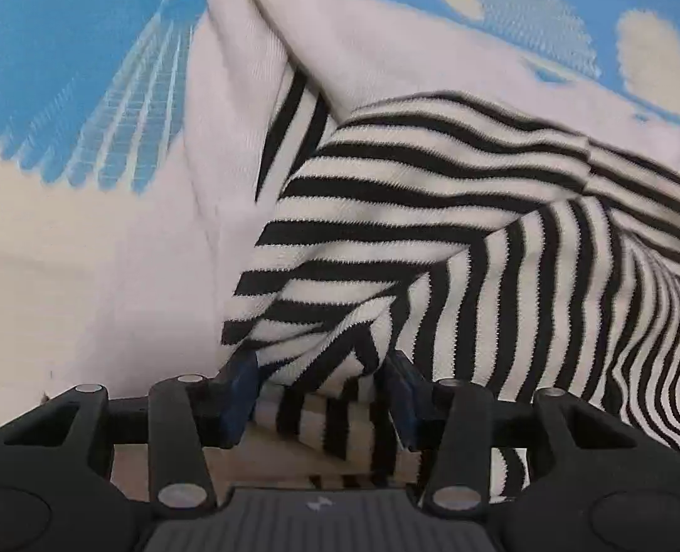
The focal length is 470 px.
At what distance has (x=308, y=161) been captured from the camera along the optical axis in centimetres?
16.8

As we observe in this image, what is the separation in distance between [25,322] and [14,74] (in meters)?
0.112

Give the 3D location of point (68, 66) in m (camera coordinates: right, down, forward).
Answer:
(-0.117, -0.088, 0.162)

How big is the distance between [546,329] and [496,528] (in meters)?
0.140

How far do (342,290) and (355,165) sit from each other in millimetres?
46

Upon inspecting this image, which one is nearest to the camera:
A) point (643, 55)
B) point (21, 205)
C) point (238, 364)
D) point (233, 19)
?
point (238, 364)

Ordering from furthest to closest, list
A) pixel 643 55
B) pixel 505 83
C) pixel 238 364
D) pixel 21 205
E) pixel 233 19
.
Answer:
pixel 643 55 → pixel 505 83 → pixel 233 19 → pixel 21 205 → pixel 238 364

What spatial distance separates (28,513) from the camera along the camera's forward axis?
0.159 ft

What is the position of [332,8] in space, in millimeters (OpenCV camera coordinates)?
(-3, -123, 191)

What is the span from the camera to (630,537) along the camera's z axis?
0.152 ft

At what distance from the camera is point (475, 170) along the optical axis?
18.1 centimetres

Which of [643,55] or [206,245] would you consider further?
[643,55]

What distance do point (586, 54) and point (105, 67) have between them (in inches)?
10.39

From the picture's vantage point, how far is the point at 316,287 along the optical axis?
0.528 feet

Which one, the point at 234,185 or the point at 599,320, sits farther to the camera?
the point at 599,320

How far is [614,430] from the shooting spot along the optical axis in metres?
0.075

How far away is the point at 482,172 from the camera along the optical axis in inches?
7.16

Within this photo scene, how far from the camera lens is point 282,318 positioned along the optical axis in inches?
6.16

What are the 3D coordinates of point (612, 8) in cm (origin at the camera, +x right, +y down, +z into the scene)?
(20.4, -19.3, 26.1)

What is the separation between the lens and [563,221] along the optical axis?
188mm

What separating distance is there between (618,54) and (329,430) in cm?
28.8

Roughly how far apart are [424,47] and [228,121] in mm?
101
